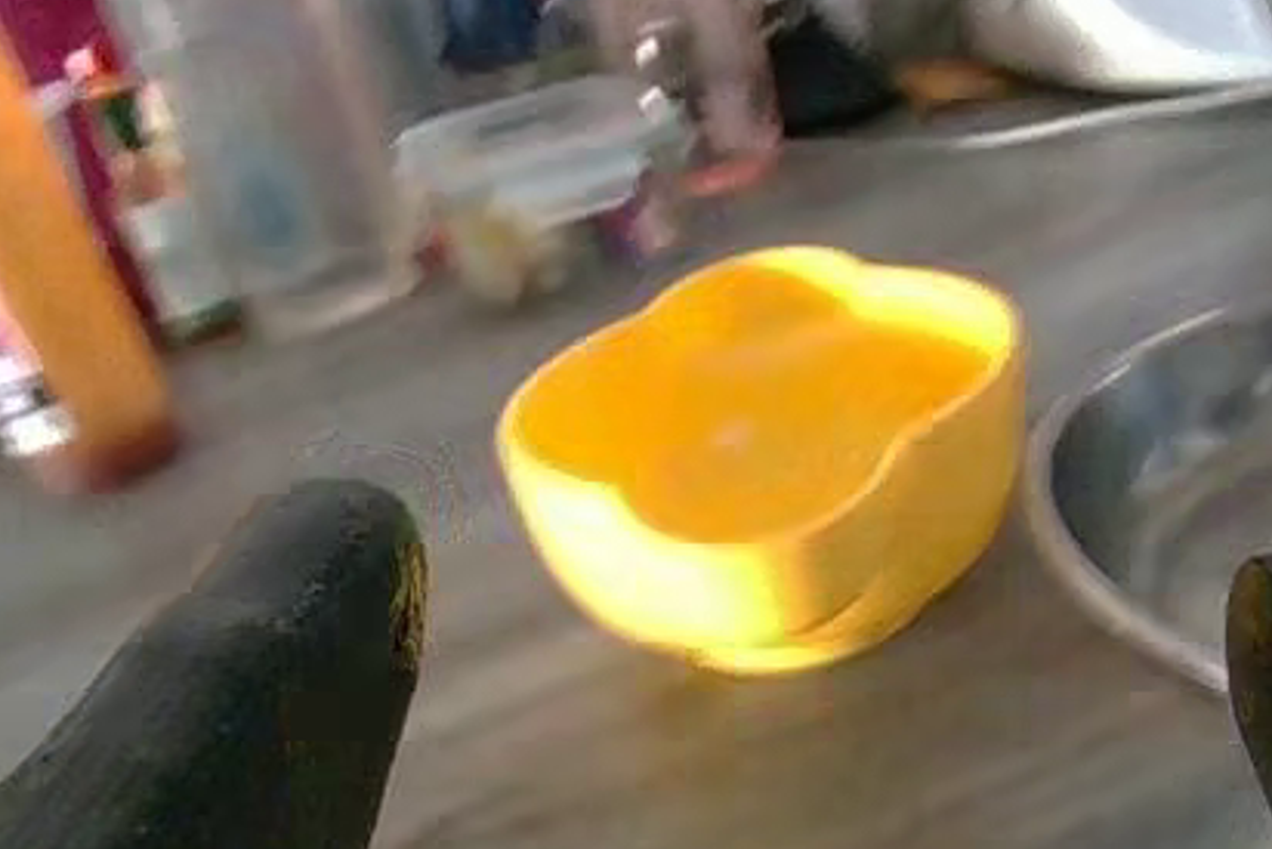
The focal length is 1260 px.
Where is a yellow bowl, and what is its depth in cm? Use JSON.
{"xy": [764, 455], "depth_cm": 28.5}
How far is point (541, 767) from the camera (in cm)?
24.8
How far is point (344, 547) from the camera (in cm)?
8.8
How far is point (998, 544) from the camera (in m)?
0.274
